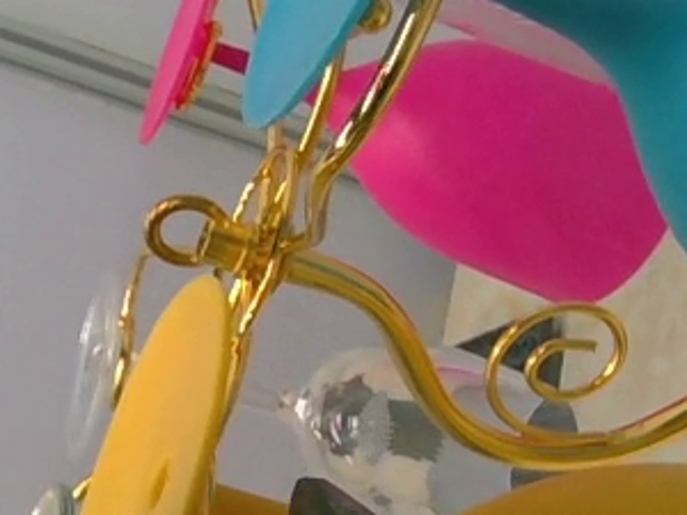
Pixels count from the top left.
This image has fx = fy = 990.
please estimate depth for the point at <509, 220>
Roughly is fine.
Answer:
The point at <509, 220> sits about 35 cm away.
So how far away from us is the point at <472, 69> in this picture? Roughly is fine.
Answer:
Roughly 35 cm.
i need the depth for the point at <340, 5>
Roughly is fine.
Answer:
The point at <340, 5> sits about 15 cm away.
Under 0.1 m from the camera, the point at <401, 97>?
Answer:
no
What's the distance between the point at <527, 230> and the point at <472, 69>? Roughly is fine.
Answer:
Somewhere around 6 cm.
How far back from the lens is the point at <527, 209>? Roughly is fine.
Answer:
The point at <527, 209> sits about 35 cm away.
